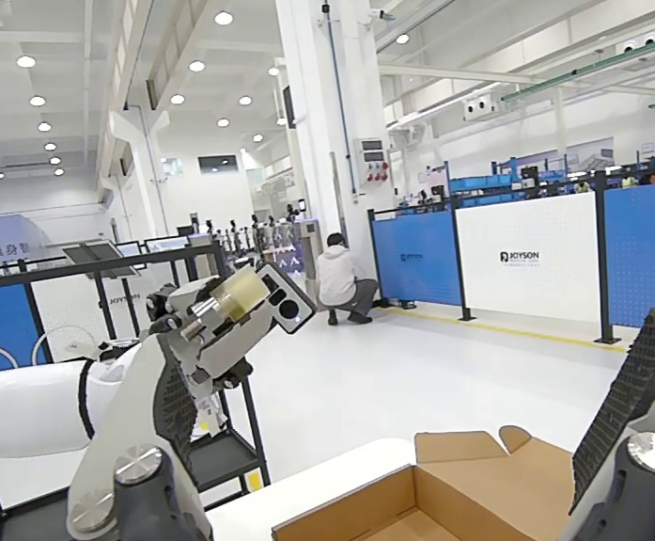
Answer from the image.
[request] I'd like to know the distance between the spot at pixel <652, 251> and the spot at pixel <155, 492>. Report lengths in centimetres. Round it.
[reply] approx. 316 centimetres
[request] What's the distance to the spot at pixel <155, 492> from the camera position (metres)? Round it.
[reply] approx. 0.08 metres
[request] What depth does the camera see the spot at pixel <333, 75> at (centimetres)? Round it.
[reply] approx. 366 centimetres
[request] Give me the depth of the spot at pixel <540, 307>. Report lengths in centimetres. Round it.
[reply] approx. 329 centimetres
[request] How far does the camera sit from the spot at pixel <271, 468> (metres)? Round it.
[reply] approx. 2.16 metres
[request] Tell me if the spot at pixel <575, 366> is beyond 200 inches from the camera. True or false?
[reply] false
